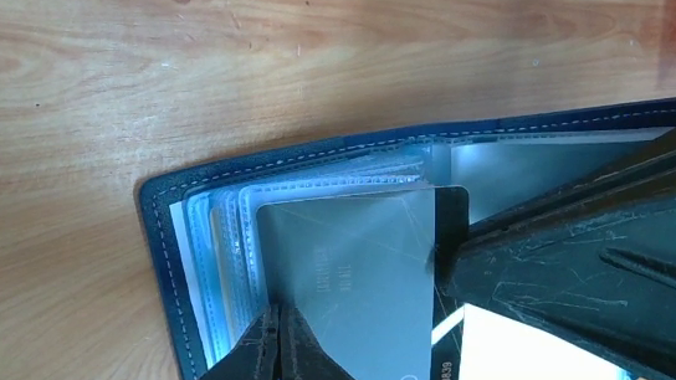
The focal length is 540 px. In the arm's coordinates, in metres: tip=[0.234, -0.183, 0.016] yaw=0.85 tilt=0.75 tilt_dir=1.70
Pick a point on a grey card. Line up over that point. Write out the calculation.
Grey card: pixel (349, 287)
Going straight down, the gripper lands at: (246, 293)
Error right in the image ≈ 0.021 m
Error up in the image ≈ 0.006 m
Image right, in the arm's axes = (cos(yaw), sin(yaw)) = (cos(0.85), sin(0.85)) = (0.660, 0.751)
Image up, in the arm's axes = (-sin(yaw), cos(yaw)) = (-0.751, 0.660)
Move = error right × image right + error up × image up = 0.021 × (0.660, 0.751) + 0.006 × (-0.751, 0.660) = (0.009, 0.020) m
Target = tip + move = (0.234, -0.183) + (0.009, 0.020) = (0.243, -0.163) m
Length of the move = √(0.009² + 0.020²) = 0.022 m
Lined up before the move (within 0.02 m)? 0.022 ≥ 0.02, so no
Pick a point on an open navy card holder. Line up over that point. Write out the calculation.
Open navy card holder: pixel (164, 237)
Going straight down, the gripper lands at: (246, 293)
Error right in the image ≈ -0.025 m
Error up in the image ≈ 0.023 m
Image right, in the arm's axes = (cos(yaw), sin(yaw)) = (cos(0.85), sin(0.85)) = (0.660, 0.751)
Image up, in the arm's axes = (-sin(yaw), cos(yaw)) = (-0.751, 0.660)
Move = error right × image right + error up × image up = -0.025 × (0.660, 0.751) + 0.023 × (-0.751, 0.660) = (-0.034, -0.004) m
Target = tip + move = (0.234, -0.183) + (-0.034, -0.004) = (0.200, -0.187) m
Length of the move = √((-0.034)² + (-0.004)²) = 0.034 m
Lined up before the move (within 0.02 m)? 0.034 ≥ 0.02, so no
